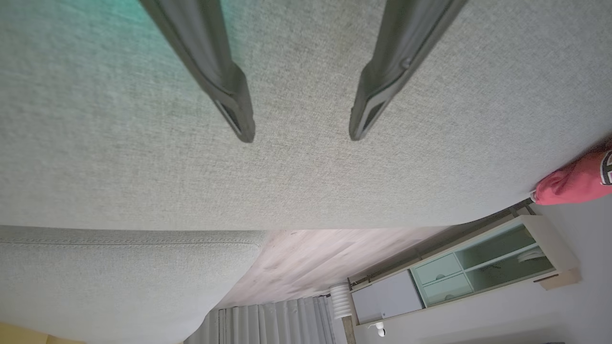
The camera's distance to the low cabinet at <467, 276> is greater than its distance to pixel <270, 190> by 1.493 m.
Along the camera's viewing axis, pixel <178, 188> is 0.157 m out.
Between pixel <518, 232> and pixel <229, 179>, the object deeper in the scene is pixel <518, 232>.
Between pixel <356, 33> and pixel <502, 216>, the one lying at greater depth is pixel <502, 216>.
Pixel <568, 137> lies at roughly 0.222 m from the camera.
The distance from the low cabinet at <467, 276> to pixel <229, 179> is 2.144 m.
